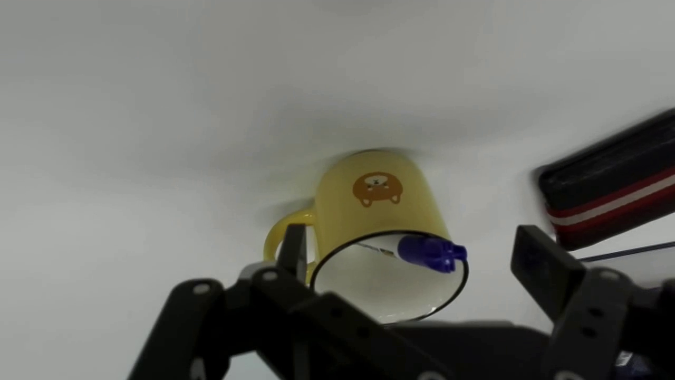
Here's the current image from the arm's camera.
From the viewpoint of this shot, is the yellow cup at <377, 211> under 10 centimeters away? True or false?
False
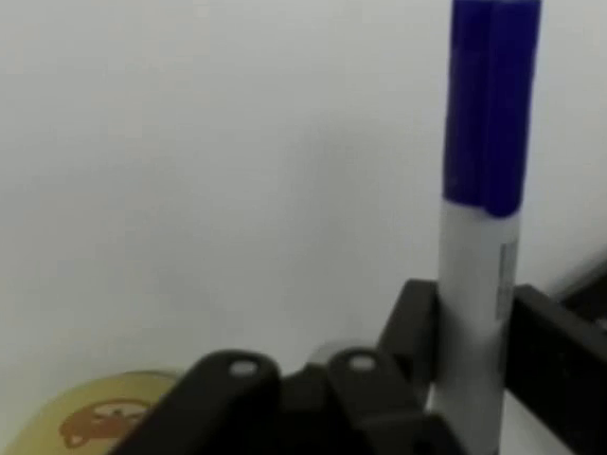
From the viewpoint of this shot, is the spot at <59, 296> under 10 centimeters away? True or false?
False
